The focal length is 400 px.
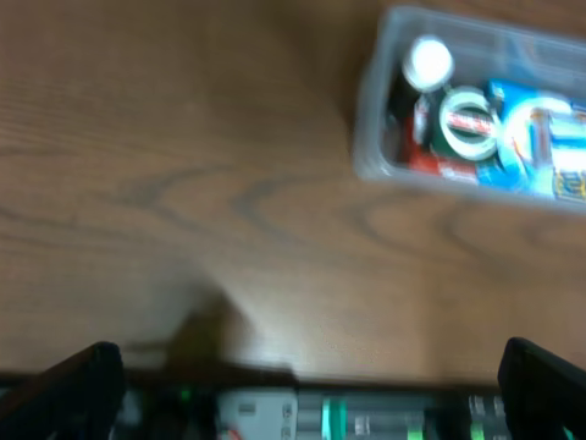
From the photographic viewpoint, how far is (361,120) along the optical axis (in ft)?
1.29

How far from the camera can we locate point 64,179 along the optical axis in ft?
1.19

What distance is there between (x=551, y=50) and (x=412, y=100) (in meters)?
0.13

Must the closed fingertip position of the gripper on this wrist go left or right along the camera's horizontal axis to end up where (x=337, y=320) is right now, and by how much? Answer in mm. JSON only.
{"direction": "right", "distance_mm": 42}

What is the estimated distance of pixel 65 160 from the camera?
363 mm

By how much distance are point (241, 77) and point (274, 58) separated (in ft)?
0.12

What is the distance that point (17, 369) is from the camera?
0.35m

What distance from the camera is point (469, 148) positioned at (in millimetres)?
335

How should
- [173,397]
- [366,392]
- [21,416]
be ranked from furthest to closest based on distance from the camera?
[366,392]
[173,397]
[21,416]

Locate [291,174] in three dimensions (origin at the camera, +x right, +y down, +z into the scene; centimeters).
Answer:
(-0.1, -4.4, 38.4)

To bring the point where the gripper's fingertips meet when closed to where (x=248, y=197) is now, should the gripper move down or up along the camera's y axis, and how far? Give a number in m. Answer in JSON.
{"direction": "up", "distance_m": 0.055}

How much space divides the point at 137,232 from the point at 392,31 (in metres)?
0.28

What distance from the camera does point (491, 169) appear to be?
373 mm

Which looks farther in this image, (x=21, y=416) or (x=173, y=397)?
(x=173, y=397)

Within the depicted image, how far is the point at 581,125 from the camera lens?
356 millimetres

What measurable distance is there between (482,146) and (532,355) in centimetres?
29.4

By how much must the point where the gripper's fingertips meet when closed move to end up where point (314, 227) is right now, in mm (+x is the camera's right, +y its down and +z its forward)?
(20, -26, 289)

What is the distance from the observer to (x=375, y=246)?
390 millimetres

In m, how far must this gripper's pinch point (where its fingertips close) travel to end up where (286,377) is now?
0.31

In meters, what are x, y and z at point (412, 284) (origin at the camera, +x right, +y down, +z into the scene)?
(0.119, 0.064, 0.393)

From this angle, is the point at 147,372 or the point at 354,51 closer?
the point at 147,372

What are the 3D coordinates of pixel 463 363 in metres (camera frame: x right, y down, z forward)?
(0.173, 0.146, 0.396)

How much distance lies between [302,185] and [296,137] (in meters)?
0.05

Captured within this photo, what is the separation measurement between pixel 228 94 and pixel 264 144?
5.8 centimetres

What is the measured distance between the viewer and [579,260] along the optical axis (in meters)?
0.41

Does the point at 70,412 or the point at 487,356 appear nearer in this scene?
the point at 70,412

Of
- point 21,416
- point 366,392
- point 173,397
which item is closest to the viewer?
point 21,416
